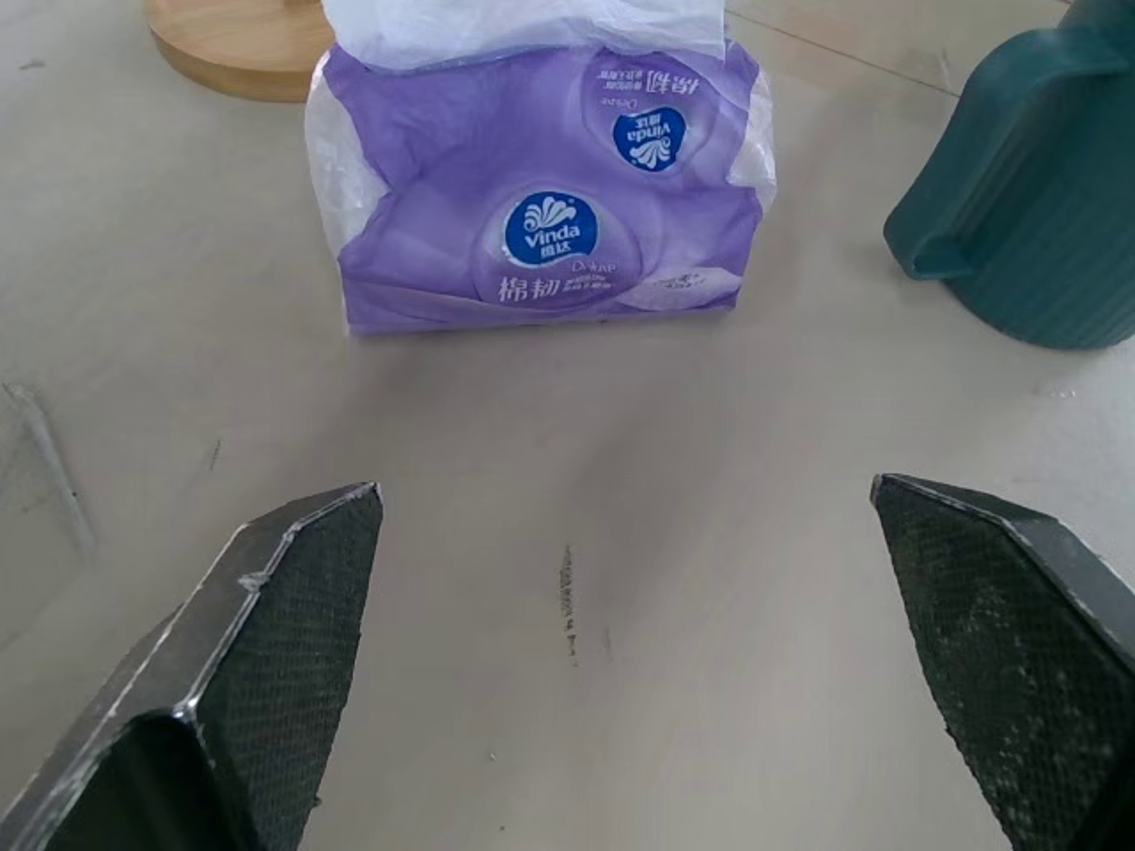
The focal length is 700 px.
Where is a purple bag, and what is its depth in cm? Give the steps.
Pixel: (586, 181)
Endpoints: (317, 190), (774, 185)
Apparent size = √((774 - 317)² + (190 - 185)²) = 457 px
Actual size ≈ 12.7 cm
Depth = focal length · actual size / apparent size = 700 · 12.7 / 457 = 19.5 cm
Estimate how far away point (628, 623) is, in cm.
16.7
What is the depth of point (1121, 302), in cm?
20.4
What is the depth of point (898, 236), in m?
0.232
